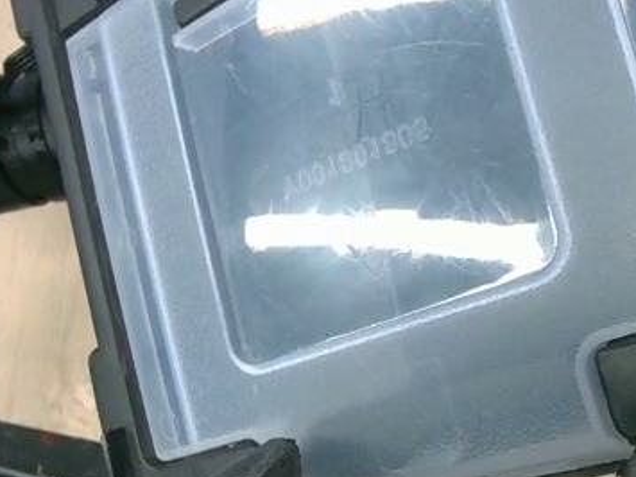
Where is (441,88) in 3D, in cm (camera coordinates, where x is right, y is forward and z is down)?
(2.3, 14.2, -2.7)

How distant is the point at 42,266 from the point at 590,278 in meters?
0.47

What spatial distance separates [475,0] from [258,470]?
0.286 feet

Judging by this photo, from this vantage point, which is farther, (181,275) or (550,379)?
(181,275)

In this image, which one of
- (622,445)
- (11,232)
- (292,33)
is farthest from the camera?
(11,232)

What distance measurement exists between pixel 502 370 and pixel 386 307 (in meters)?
0.03

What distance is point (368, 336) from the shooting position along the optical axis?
0.15m

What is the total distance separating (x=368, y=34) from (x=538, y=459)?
8.4cm

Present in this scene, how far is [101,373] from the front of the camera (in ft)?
0.62

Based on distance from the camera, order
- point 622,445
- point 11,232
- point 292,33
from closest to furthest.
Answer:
point 622,445, point 292,33, point 11,232

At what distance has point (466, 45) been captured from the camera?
139 mm

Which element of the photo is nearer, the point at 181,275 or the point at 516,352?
the point at 516,352

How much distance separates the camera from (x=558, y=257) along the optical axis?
126mm

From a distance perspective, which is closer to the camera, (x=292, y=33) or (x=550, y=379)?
(x=550, y=379)

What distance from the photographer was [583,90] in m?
0.12

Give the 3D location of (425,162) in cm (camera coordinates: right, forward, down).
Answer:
(2.0, 14.3, -1.4)

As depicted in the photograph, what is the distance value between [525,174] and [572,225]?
0.48 inches

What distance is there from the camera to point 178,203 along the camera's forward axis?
0.581 ft

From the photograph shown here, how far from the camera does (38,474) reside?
0.54 m

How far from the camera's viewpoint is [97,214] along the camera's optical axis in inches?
7.54

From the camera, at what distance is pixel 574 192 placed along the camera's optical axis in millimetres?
125

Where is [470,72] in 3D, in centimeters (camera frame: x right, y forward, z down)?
(2.7, 13.8, -2.9)

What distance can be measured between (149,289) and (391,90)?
0.236 ft
